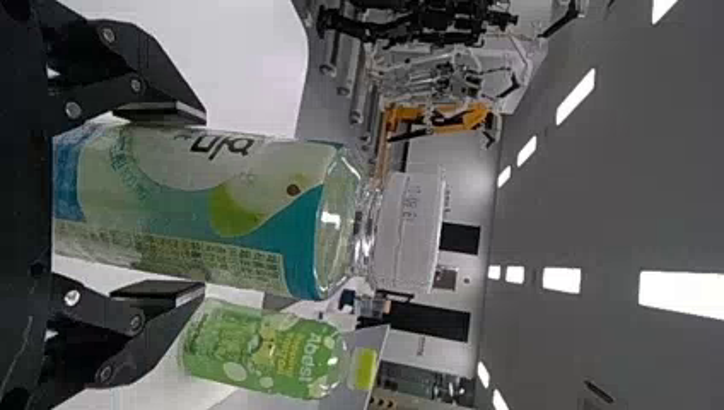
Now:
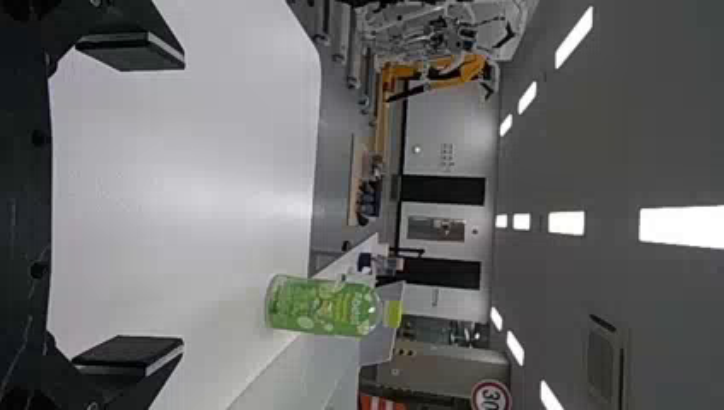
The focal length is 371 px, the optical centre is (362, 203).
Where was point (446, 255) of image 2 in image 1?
[435, 303]
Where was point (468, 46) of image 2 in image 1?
[473, 93]
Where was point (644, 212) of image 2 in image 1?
[645, 275]
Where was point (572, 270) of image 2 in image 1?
[566, 330]
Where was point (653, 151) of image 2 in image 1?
[654, 212]
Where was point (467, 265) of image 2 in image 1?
[455, 315]
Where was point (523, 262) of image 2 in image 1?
[514, 316]
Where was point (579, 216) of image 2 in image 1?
[575, 273]
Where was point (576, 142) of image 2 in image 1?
[574, 198]
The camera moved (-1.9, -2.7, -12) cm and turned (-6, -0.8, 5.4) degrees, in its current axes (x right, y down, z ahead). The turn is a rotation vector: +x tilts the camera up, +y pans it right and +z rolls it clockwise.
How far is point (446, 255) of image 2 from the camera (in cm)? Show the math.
In image 1: (435, 303)
Lens distortion: small
Corrected for the turn = (435, 303) rotated by (6, 0.8, -5.4) degrees = (446, 255)
Parallax in x = 446 − 446 = 0 px, too small to triangulate
Depth by eye ≈ 968.6 cm
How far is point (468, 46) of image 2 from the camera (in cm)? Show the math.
In image 1: (473, 93)
Lens distortion: small
Corrected for the turn = (473, 93) rotated by (6, 0.8, -5.4) degrees = (470, 38)
Parallax in y = 38 − 46 = -8 px, too small to triangulate
Depth by eye ≈ 359.6 cm
